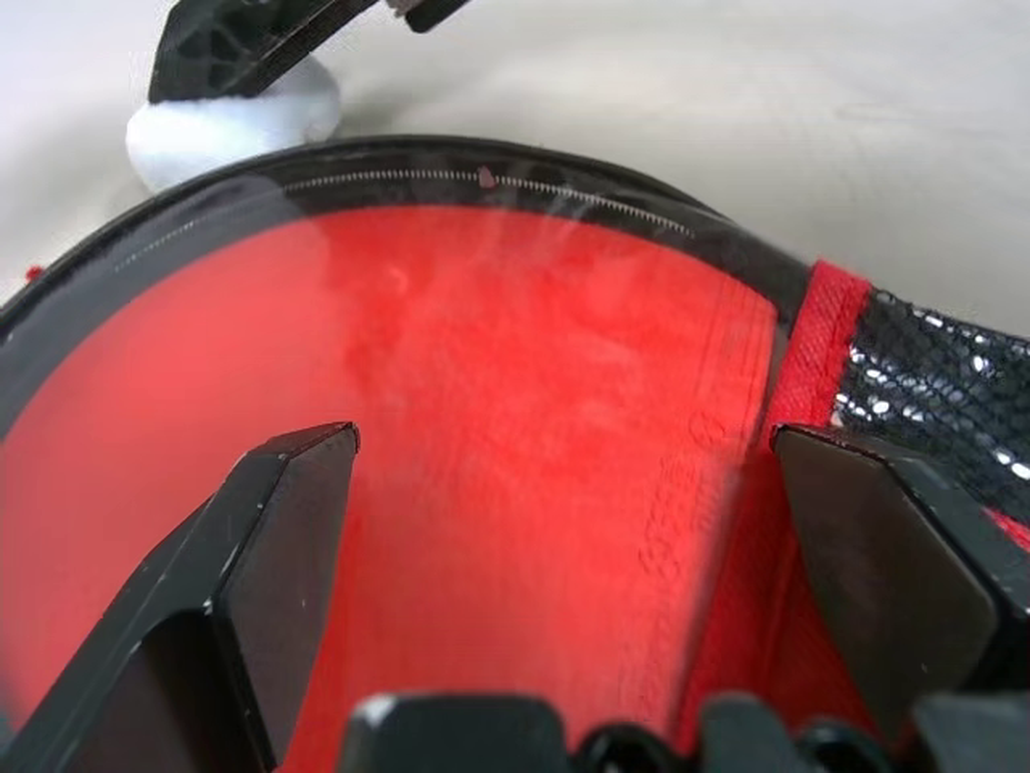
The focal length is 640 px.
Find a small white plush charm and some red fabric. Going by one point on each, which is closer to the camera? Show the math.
Small white plush charm: at (177, 140), depth ≈ 17.5 cm
Red fabric: at (766, 644), depth ≈ 9.0 cm
Compare the depths: 9.0 < 17.5
Closer: red fabric
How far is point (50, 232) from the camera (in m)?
0.194
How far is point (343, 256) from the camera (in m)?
0.145
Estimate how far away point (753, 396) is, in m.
0.114
